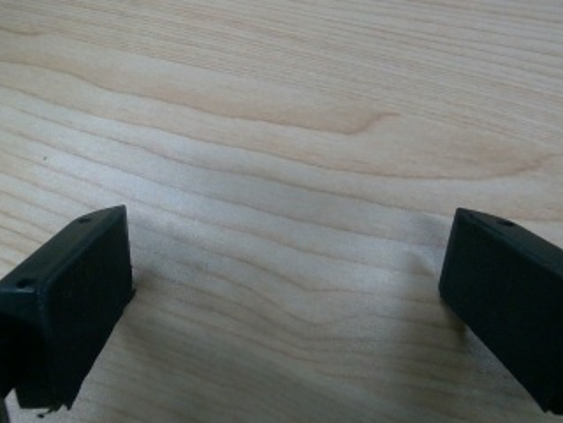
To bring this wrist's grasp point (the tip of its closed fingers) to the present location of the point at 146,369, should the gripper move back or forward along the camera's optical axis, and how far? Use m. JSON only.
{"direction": "back", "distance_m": 0.024}

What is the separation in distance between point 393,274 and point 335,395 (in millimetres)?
35

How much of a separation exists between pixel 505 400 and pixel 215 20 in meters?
0.15

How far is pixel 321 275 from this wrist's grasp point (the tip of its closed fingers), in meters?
0.02

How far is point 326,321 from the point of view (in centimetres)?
9.8

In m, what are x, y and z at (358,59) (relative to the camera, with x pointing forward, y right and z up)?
(0.142, 0.028, 0.056)

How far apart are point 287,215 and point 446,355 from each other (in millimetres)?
53

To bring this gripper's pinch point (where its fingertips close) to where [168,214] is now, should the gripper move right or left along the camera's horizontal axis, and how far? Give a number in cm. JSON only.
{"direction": "left", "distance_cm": 3.2}

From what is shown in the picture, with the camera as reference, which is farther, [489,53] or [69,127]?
[489,53]

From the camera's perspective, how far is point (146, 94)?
5.07 inches

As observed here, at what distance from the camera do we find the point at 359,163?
121 millimetres

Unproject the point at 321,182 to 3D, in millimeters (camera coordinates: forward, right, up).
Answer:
(117, 12, 9)

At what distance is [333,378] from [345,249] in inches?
1.31

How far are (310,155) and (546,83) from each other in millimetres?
90

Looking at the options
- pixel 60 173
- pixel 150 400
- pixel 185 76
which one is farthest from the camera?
pixel 185 76

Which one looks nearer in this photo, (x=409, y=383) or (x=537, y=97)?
(x=409, y=383)

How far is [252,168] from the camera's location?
11.7 cm

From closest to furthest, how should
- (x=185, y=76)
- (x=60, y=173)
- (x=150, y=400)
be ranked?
(x=150, y=400) → (x=60, y=173) → (x=185, y=76)

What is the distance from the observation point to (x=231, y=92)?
0.431 ft

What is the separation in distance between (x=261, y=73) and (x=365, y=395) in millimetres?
107

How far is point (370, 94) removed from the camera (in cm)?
13.5

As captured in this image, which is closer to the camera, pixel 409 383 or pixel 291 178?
pixel 409 383

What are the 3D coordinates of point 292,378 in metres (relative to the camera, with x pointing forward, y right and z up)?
(0.091, 0.003, -0.039)

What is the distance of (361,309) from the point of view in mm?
100

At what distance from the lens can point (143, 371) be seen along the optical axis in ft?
0.29

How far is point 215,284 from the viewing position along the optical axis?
10.0cm

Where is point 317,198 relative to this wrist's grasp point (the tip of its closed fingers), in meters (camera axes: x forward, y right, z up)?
(0.002, 0.012, 0.010)
